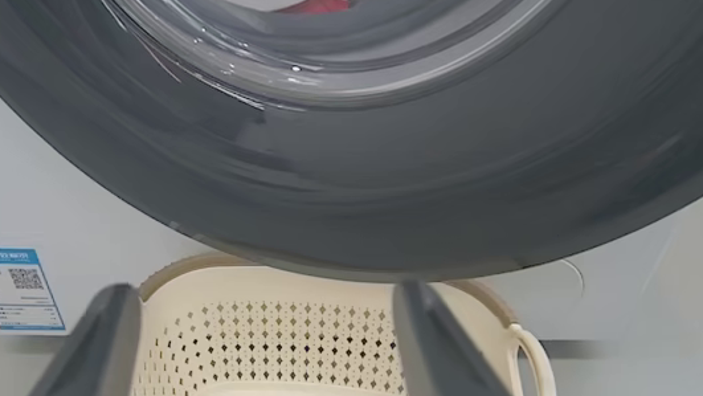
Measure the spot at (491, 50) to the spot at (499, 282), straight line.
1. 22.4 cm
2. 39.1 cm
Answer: 1
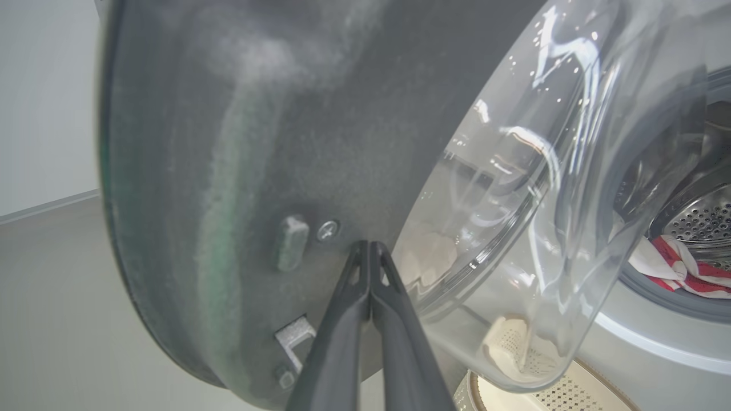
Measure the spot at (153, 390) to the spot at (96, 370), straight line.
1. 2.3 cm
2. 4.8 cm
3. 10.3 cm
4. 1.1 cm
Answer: 3
